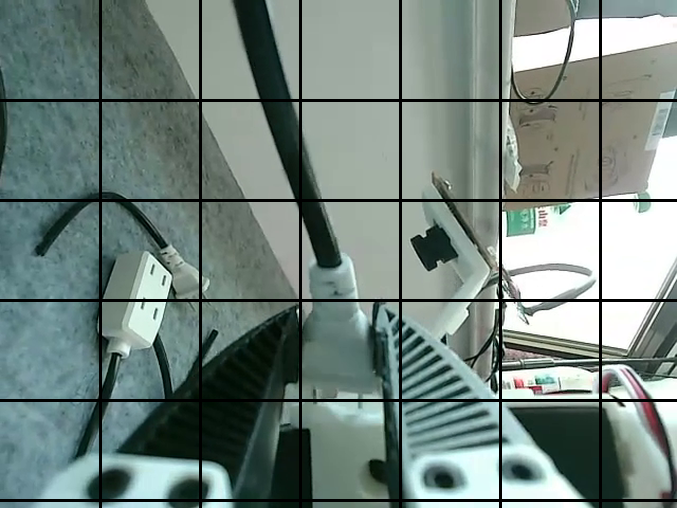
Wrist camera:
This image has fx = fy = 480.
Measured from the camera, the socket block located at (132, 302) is 258 mm away.
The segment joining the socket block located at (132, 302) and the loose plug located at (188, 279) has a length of 80 mm.
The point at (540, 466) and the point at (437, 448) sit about 16 mm from each other.
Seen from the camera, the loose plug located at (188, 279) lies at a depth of 337 mm.
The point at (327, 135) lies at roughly 468 mm from the camera.
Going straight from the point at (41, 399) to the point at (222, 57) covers 313 mm.
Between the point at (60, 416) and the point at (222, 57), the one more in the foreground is the point at (60, 416).
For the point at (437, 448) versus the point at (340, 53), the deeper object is the point at (340, 53).
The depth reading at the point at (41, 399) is 208 mm.
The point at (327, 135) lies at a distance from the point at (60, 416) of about 335 mm.
